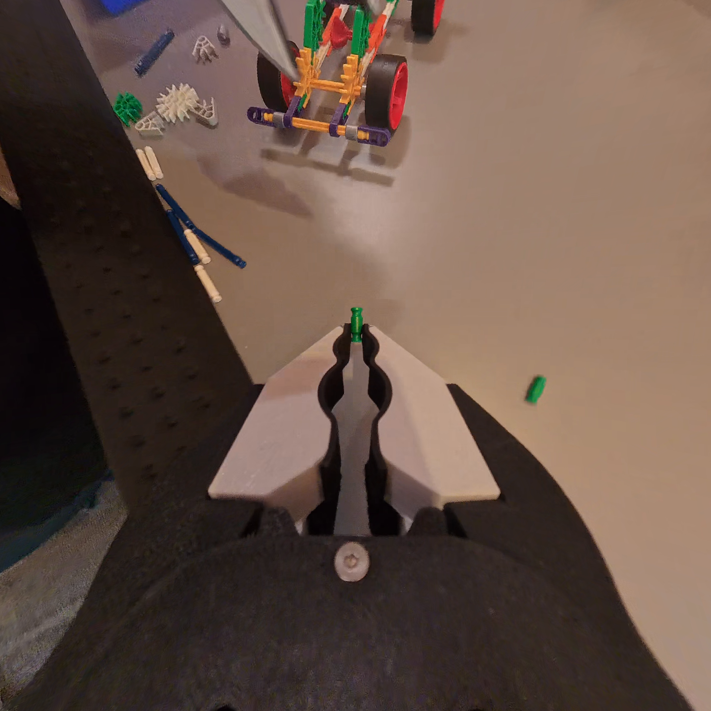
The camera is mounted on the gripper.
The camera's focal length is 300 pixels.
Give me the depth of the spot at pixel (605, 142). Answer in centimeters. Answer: 21.8
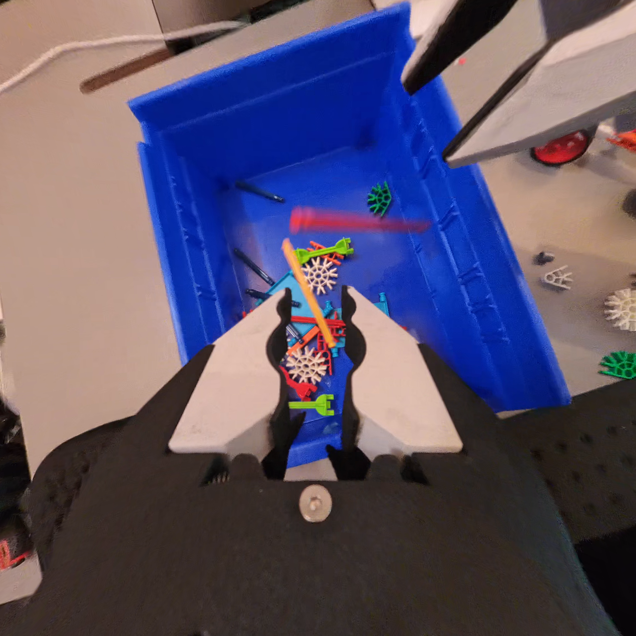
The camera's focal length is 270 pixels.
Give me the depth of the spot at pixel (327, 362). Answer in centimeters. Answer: 25.9
